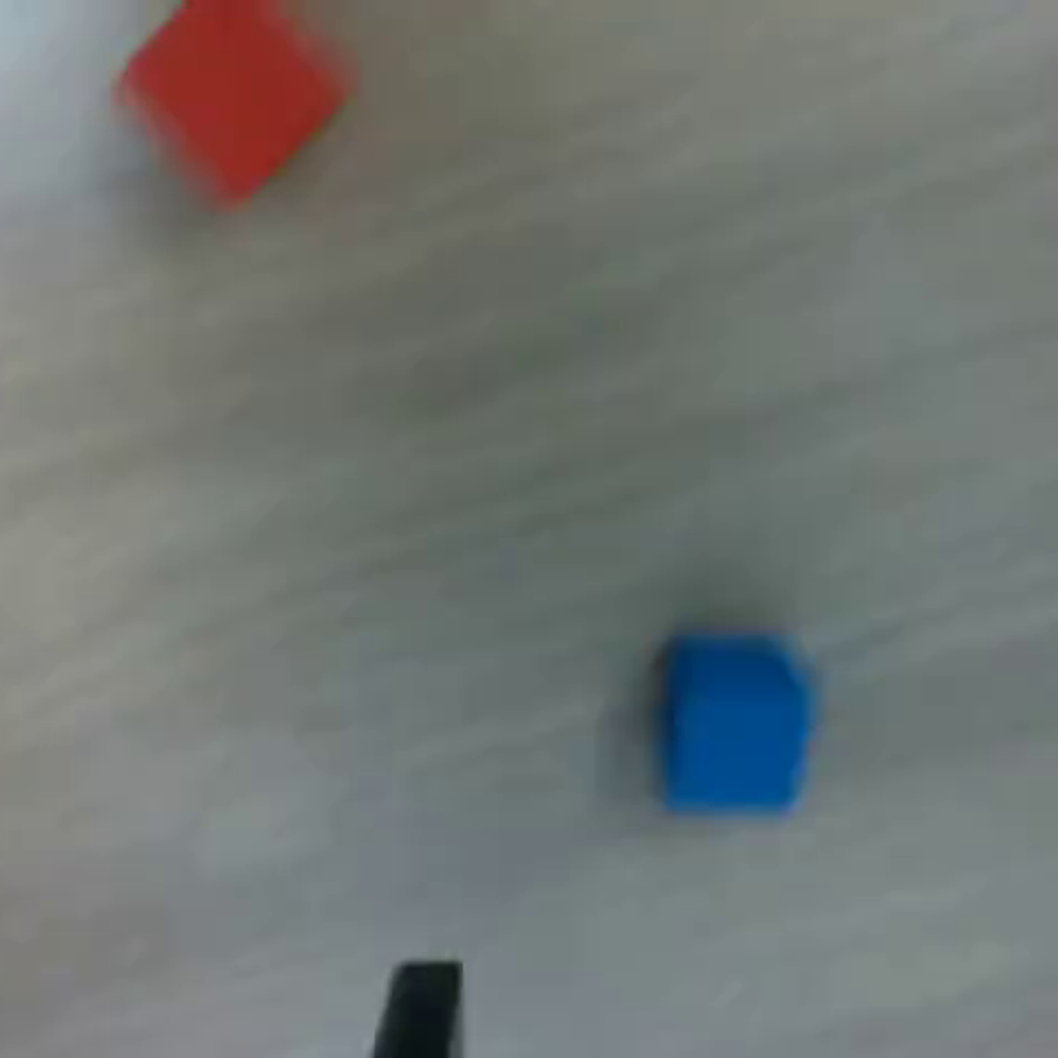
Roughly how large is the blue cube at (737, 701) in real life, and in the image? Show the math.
True span ≈ 3.6 cm
Opposite edges: (737, 635), (737, 812)
Span in pixels = 812 - 635 = 177 px
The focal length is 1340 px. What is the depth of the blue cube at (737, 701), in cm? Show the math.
Depth = focal length × true span / span in pixels = 1340 × 3.6 / 177 = 27.3 cm
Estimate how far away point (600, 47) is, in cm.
23.9
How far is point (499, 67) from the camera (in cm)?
23.9
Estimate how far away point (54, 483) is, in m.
0.26
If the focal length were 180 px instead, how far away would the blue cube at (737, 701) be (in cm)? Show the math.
Depth = focal length × true span / span in pixels = 180 × 3.6 / 177 = 3.7 cm
